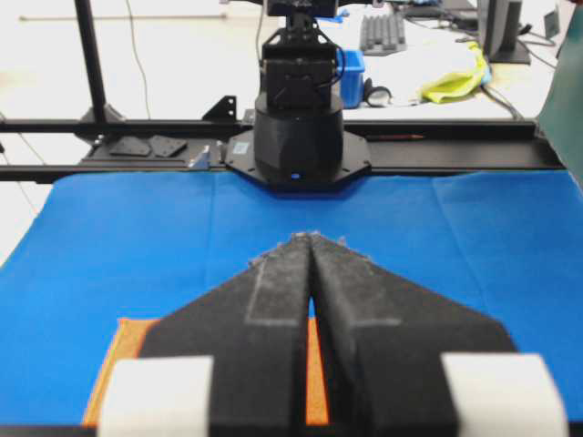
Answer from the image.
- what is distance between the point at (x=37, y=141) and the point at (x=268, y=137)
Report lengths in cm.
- I'd say 42.6 cm.
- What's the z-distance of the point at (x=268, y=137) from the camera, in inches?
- Its depth is about 29.7 in.
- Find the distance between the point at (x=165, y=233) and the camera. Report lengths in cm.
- It's about 70.2 cm away.
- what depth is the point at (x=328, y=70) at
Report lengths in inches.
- 26.6 in from the camera.
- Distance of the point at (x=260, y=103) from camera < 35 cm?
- no
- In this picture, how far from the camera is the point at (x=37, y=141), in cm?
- Maybe 95.1 cm.
